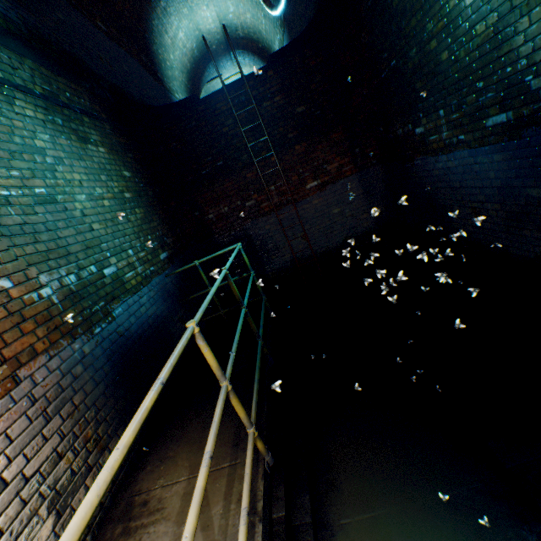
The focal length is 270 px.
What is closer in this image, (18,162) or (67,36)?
(18,162)

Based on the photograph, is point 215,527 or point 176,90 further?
point 176,90

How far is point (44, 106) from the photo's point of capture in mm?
3361

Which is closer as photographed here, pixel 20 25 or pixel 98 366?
pixel 98 366

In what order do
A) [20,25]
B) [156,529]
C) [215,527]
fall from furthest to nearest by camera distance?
[20,25]
[156,529]
[215,527]

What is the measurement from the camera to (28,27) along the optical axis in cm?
367

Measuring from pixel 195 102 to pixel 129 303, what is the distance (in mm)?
4461

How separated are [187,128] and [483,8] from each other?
16.5 feet

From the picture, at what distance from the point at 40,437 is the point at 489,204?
4970 millimetres

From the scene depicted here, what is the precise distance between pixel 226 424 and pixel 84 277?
2.14 metres

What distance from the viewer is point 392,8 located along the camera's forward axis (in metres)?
3.60

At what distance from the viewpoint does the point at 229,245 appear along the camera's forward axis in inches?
257

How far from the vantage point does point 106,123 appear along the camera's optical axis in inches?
184

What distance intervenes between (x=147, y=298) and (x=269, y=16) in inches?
457

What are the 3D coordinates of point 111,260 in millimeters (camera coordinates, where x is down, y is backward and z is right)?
(-123, -3434, -2023)

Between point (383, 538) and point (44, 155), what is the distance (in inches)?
195

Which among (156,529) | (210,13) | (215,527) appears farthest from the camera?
(210,13)

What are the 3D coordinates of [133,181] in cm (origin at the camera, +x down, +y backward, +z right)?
(-157, -477, -242)

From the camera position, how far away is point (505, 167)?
2.87 meters

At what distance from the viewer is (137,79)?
23.3 ft

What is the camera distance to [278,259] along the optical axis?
21.7 feet

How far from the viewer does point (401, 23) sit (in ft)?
11.6

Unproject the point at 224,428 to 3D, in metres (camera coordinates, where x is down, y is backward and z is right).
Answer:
(1.49, -2.56, -0.44)
